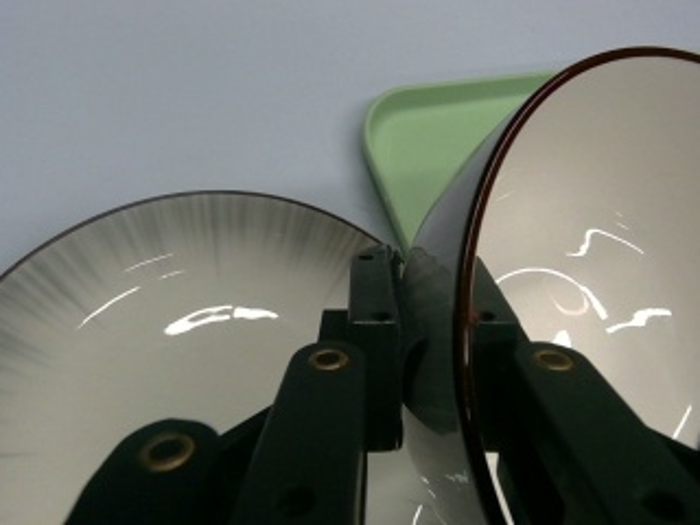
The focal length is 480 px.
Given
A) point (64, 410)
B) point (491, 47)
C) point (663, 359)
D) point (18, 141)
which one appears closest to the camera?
point (663, 359)

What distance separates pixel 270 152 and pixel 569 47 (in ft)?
0.770

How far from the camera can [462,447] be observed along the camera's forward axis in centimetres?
6.5

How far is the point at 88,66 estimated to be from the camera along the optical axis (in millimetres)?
215

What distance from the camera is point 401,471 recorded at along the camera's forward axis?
0.180 meters

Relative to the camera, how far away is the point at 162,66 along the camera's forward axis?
226 mm

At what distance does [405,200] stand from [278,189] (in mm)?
63

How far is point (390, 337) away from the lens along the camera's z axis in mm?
78

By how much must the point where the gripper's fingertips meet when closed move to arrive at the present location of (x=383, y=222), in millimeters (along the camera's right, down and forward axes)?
(3, -26, 119)

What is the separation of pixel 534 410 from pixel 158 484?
46 millimetres

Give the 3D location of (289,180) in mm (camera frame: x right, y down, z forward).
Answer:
(-28, -39, 225)

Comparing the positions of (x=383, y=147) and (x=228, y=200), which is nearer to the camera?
(x=228, y=200)

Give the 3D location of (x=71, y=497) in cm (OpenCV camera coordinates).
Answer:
(-9.3, 7.8, 15.9)

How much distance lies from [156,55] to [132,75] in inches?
0.65

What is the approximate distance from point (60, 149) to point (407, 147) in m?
0.160

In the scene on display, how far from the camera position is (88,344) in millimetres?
170

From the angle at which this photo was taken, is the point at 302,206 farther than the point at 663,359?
Yes

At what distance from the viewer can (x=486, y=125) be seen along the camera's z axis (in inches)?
10.67

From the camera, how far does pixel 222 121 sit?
225 mm

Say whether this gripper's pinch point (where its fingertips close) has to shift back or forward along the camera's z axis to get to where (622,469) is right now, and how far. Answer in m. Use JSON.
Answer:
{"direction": "back", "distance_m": 0.063}

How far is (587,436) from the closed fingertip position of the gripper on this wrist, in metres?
0.062

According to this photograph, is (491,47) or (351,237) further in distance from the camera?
(491,47)

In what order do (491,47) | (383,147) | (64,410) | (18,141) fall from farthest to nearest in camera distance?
1. (491,47)
2. (383,147)
3. (18,141)
4. (64,410)

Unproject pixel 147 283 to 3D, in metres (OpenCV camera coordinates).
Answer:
(-0.076, 0.008, 0.180)

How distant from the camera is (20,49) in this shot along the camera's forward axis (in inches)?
8.24

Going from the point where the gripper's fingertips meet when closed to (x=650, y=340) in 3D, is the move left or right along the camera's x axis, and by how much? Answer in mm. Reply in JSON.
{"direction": "right", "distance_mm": 79}

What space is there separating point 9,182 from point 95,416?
9.9 centimetres
